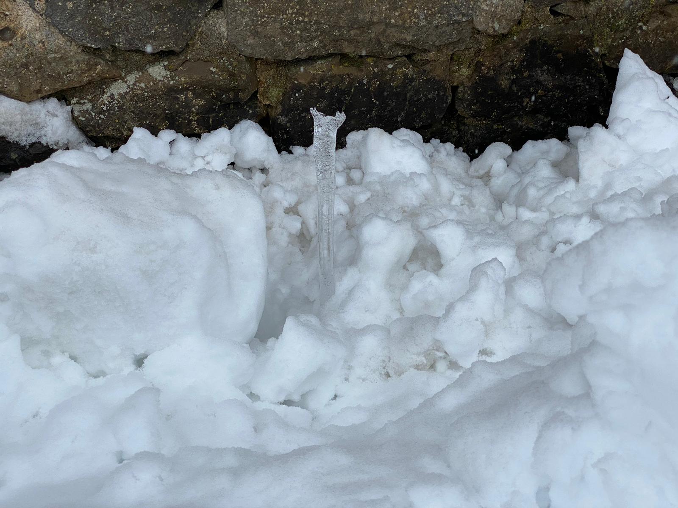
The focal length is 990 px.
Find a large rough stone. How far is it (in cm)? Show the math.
Position in the image: (353, 94)
Edge pixels: (261, 100), (448, 87)
Size in the image = √((448 − 261)² + (100 − 87)²) = 187 px
True size ≈ 38.2 cm
Distance = focal length × true size / size in the image = 990 × 38.2 / 187 = 202.2 cm
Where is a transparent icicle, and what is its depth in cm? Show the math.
Position in the image: (325, 196)
Edge pixels: (324, 114), (325, 301)
Size in the image = √((325 − 324)² + (301 − 114)²) = 187 px
True size ≈ 32.4 cm
Distance = focal length × true size / size in the image = 990 × 32.4 / 187 = 171.5 cm
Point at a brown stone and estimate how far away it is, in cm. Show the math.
Position in the image: (171, 91)
Edge pixels: (73, 115), (254, 70)
Size in the image = √((254 − 73)² + (115 − 70)²) = 187 px
True size ≈ 36.5 cm
Distance = focal length × true size / size in the image = 990 × 36.5 / 187 = 193.2 cm
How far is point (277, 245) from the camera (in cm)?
186.6
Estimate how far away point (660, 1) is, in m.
2.019
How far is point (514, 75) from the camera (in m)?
2.057
